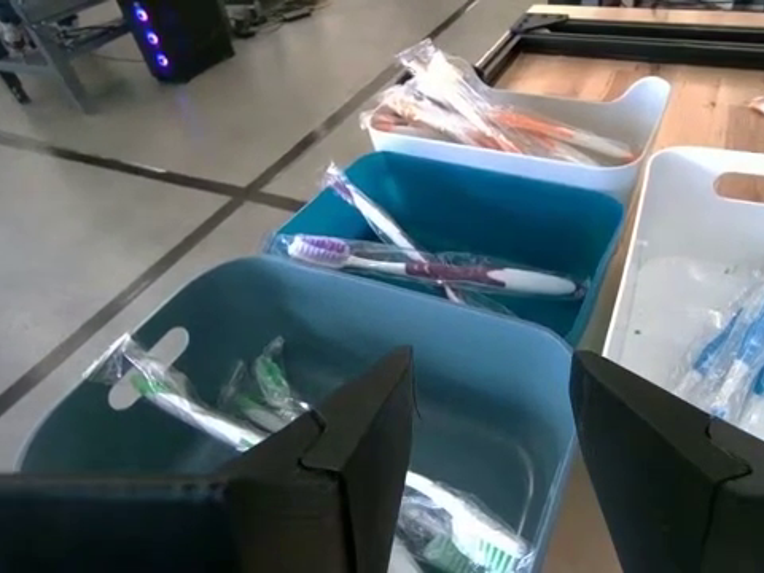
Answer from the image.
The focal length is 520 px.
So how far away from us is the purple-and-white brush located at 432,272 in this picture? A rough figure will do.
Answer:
That's 30cm.
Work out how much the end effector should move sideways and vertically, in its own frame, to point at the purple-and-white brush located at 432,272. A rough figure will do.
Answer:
To center the purple-and-white brush located at 432,272 on the tool axis, the gripper moves 2cm to the left and 4cm down.
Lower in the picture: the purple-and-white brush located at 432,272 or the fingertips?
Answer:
The fingertips are lower in the picture.
